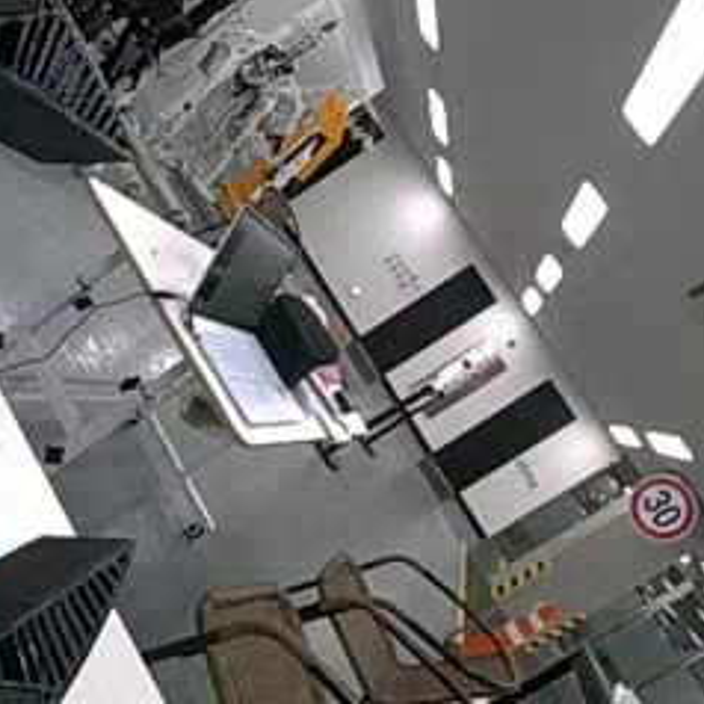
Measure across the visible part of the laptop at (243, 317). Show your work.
Real span ≈ 39.2 cm
Edge pixels: (239, 211), (247, 421)
Apparent span = √((247 - 239)² + (421 - 211)²) = 210 px
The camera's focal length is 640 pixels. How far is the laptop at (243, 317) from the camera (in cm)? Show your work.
Distance from the camera = focal length · real span / apparent span = 640 · 39.2 / 210 = 119.5 cm
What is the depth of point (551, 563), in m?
7.502
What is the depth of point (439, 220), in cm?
822.8
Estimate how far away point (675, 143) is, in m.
3.456
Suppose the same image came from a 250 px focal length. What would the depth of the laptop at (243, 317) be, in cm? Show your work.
Distance from the camera = focal length · real span / apparent span = 250 · 39.2 / 210 = 46.7 cm
